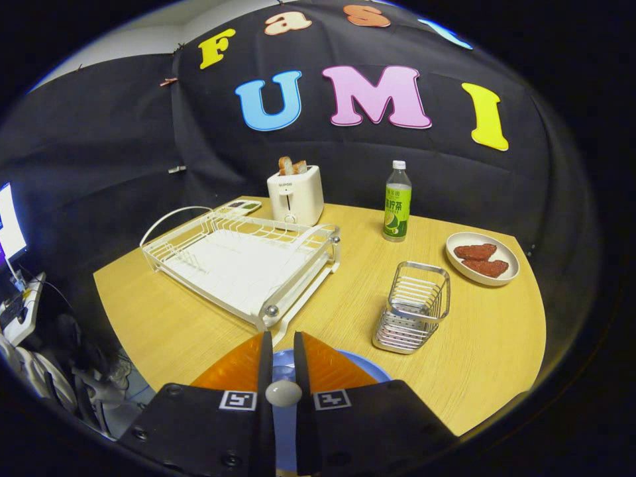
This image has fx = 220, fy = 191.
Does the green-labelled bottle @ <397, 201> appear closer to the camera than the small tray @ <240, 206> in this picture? yes
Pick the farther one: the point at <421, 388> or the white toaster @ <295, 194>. white toaster @ <295, 194>
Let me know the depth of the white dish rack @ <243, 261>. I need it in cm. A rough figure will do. 46
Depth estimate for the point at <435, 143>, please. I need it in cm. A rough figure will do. 57
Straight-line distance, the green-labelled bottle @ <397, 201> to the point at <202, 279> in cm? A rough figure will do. 46
